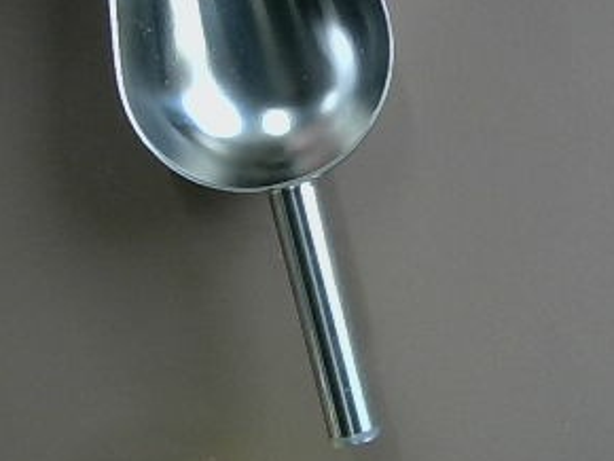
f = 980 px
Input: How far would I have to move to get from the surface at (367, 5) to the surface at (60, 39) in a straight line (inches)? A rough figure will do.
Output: Roughly 5 in.
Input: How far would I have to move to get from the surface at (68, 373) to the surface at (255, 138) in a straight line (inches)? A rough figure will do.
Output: Roughly 5 in.
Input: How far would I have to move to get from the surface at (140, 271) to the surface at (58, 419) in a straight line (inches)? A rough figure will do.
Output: Roughly 3 in.
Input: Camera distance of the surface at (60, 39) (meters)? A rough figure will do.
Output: Roughly 0.39 m.
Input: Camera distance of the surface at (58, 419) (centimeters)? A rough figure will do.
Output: Roughly 42 cm.
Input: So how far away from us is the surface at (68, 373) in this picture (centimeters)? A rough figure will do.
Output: Roughly 42 cm.
